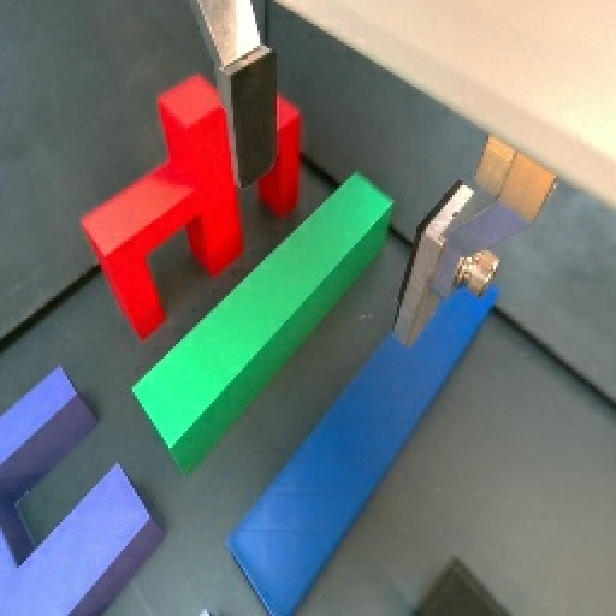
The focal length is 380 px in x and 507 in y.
The spot at pixel (468, 446) appears at a camera distance of 238 mm.
Comparing the spot at pixel (273, 395) with the spot at pixel (131, 532), the object at greater depth is the spot at pixel (273, 395).
Looking at the spot at pixel (224, 448) and the spot at pixel (448, 179), the camera sits closer to the spot at pixel (224, 448).
From where the picture was taken, the spot at pixel (27, 309) is about 259 mm away.
The distance from the spot at pixel (27, 309) to the spot at pixel (273, 395) is 177 mm.
A string stretched from the spot at pixel (131, 532) to the spot at pixel (482, 480) would measure 199 mm.
The distance between the lens and the spot at pixel (482, 480) is 229 mm.
From the spot at pixel (224, 448) to the spot at pixel (468, 446) it is 153 mm.
